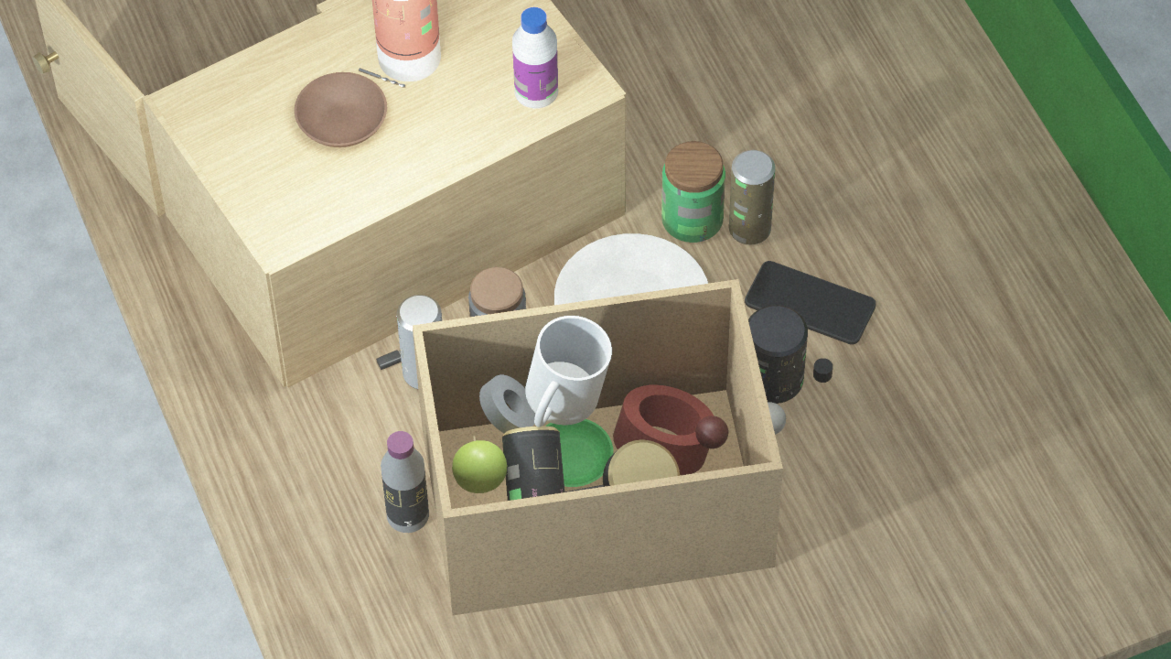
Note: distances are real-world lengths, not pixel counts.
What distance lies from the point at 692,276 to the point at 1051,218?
46.4 centimetres

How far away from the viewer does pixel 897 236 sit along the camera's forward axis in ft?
12.996

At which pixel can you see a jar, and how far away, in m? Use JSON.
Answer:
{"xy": [692, 191], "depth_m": 3.869}

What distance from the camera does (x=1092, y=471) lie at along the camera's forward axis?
3.766m

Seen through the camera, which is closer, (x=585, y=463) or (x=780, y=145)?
(x=585, y=463)

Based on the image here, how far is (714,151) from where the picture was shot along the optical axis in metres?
3.890

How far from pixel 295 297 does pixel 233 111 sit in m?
0.248

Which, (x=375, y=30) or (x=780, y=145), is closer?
(x=375, y=30)

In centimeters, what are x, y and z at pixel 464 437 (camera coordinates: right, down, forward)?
(-14.5, 12.9, 379.7)

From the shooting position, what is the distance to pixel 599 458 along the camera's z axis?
3771 mm

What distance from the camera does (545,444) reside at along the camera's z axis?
3586 mm

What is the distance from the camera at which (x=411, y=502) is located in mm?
3671

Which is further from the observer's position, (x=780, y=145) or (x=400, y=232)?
(x=780, y=145)

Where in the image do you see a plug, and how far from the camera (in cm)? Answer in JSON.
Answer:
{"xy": [389, 360], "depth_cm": 385.3}

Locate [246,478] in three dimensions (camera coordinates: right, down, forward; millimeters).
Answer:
(-403, 177, 3771)

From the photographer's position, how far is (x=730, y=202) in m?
3.915

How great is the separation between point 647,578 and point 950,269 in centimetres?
58.8

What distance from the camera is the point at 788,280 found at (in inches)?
154.13

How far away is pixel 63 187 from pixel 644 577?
1708 mm
